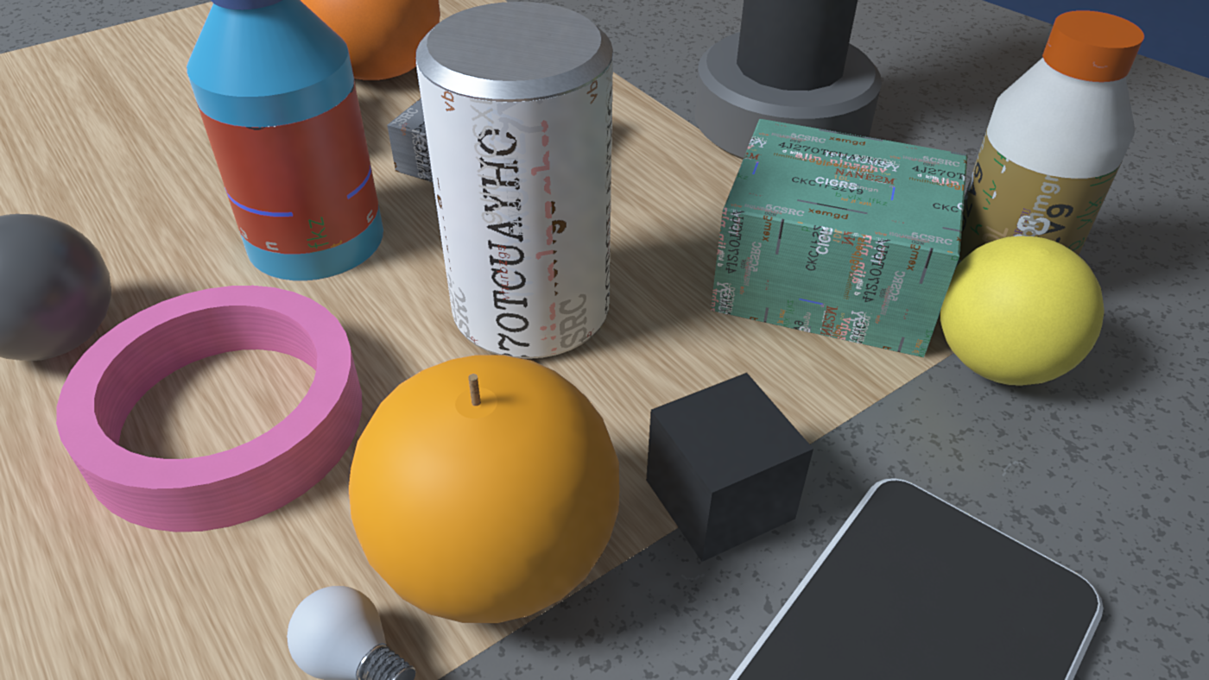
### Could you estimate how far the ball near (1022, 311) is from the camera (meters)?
0.326

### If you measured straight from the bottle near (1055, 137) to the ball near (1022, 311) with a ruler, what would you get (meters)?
0.068

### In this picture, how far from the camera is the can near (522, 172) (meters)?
0.305

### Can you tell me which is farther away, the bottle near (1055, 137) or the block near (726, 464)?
bottle

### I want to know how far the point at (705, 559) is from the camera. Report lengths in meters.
0.304

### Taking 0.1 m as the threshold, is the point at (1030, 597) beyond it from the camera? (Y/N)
Y

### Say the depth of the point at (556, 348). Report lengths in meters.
0.365

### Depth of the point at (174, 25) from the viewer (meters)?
0.584

